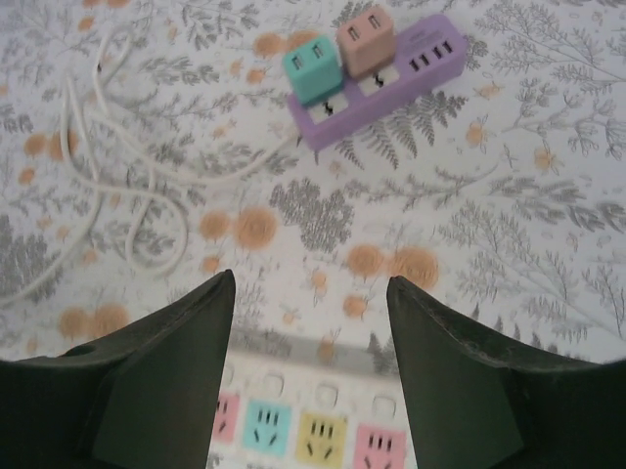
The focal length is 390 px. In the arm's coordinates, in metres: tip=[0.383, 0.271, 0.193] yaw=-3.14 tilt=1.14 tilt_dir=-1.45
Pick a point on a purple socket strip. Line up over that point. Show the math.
Purple socket strip: pixel (431, 49)
Spot straight below the gripper: (367, 311)
Offset right in the image ≈ 0.065 m
Offset up in the image ≈ 0.217 m
Image right, in the arm's axes = (cos(yaw), sin(yaw)) = (cos(-3.14), sin(-3.14)) = (-1.000, -0.002)
Image up, in the arm's axes = (-sin(yaw), cos(yaw)) = (0.002, -1.000)
Move = offset right × image right + offset up × image up = 0.065 × (-1.000, -0.002) + 0.217 × (0.002, -1.000) = (-0.065, -0.217) m
Goal = tip + move = (0.383, 0.271) + (-0.065, -0.217) = (0.318, 0.054) m
Length of the move = √((-0.065)² + (-0.217)²) = 0.227 m
Lined up before the move (within 0.02 m)? 0.227 ≥ 0.02, so no
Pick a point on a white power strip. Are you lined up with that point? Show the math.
White power strip: pixel (288, 415)
Spot straight below the gripper: (367, 311)
Offset right in the image ≈ -0.056 m
Offset up in the image ≈ -0.079 m
Image right, in the arm's axes = (cos(yaw), sin(yaw)) = (cos(-3.14), sin(-3.14)) = (-1.000, -0.002)
Image up, in the arm's axes = (-sin(yaw), cos(yaw)) = (0.002, -1.000)
Move = offset right × image right + offset up × image up = -0.056 × (-1.000, -0.002) + (-0.079) × (0.002, -1.000) = (0.056, 0.079) m
Goal = tip + move = (0.383, 0.271) + (0.056, 0.079) = (0.439, 0.350) m
Length of the move = √(0.056² + 0.079²) = 0.097 m
Lined up (within 0.02 m)? 0.097 ≥ 0.02, so no
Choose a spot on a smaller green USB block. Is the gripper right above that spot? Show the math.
Smaller green USB block: pixel (311, 65)
Spot straight below the gripper: (367, 311)
Offset right in the image ≈ -0.028 m
Offset up in the image ≈ 0.180 m
Image right, in the arm's axes = (cos(yaw), sin(yaw)) = (cos(-3.14), sin(-3.14)) = (-1.000, -0.002)
Image up, in the arm's axes = (-sin(yaw), cos(yaw)) = (0.002, -1.000)
Move = offset right × image right + offset up × image up = -0.028 × (-1.000, -0.002) + 0.180 × (0.002, -1.000) = (0.028, -0.180) m
Goal = tip + move = (0.383, 0.271) + (0.028, -0.180) = (0.411, 0.091) m
Length of the move = √(0.028² + (-0.180)²) = 0.182 m
Lined up (within 0.02 m)? 0.182 ≥ 0.02, so no
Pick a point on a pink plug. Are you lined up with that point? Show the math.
Pink plug: pixel (366, 39)
Spot straight below the gripper: (367, 311)
Offset right in the image ≈ 0.014 m
Offset up in the image ≈ 0.197 m
Image right, in the arm's axes = (cos(yaw), sin(yaw)) = (cos(-3.14), sin(-3.14)) = (-1.000, -0.002)
Image up, in the arm's axes = (-sin(yaw), cos(yaw)) = (0.002, -1.000)
Move = offset right × image right + offset up × image up = 0.014 × (-1.000, -0.002) + 0.197 × (0.002, -1.000) = (-0.014, -0.197) m
Goal = tip + move = (0.383, 0.271) + (-0.014, -0.197) = (0.369, 0.074) m
Length of the move = √((-0.014)² + (-0.197)²) = 0.197 m
Lined up (within 0.02 m)? 0.197 ≥ 0.02, so no
